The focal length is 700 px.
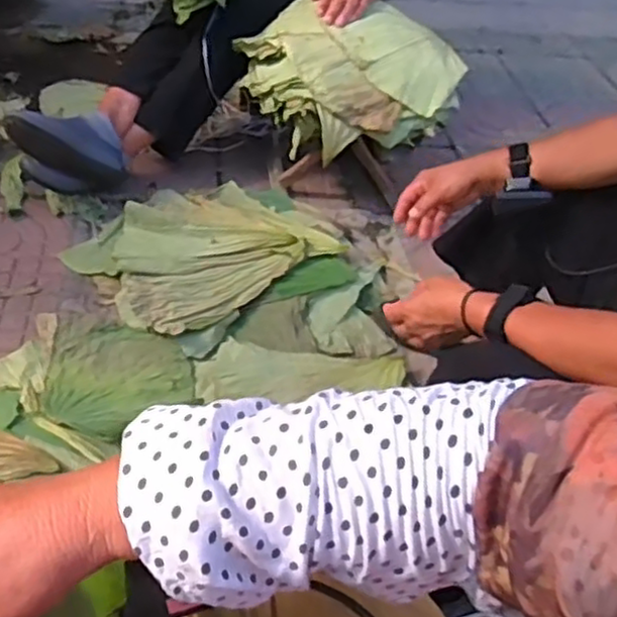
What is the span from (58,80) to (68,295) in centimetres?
91.6

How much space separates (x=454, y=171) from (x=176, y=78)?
755 mm

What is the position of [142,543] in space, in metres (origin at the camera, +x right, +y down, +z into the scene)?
(-0.078, 0.110, 0.317)

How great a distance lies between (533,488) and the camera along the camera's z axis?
30.2cm

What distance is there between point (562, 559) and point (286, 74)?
1259 mm

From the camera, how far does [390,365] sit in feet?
4.181

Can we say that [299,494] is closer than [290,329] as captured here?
Yes

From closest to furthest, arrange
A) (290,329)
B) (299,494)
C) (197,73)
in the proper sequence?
(299,494) < (290,329) < (197,73)

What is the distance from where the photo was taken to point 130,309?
1275 millimetres

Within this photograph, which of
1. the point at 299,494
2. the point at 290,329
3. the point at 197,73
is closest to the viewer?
the point at 299,494

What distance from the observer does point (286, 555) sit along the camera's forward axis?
0.337 m

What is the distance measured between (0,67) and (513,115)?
4.981ft

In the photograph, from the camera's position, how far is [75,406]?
105.3 cm

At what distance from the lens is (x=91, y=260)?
4.606 ft

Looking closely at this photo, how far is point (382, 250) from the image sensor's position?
157.7cm

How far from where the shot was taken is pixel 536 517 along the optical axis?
30.0cm

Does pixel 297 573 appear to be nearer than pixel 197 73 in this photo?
Yes

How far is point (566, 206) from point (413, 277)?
0.521 meters

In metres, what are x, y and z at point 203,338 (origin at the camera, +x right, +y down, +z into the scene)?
(-0.197, 0.056, 1.262)

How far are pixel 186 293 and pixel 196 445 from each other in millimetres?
983

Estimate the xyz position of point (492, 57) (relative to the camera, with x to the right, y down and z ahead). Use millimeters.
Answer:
(604, -853, 2515)

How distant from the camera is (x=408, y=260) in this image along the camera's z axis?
1.565 meters

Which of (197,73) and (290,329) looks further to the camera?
(197,73)
